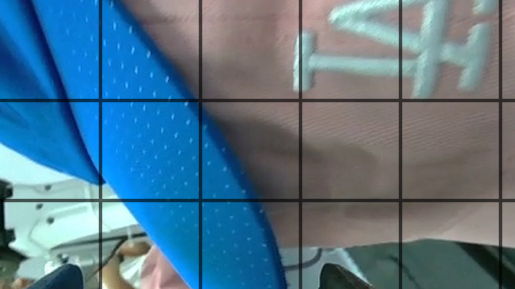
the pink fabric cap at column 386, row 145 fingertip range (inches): 2.5
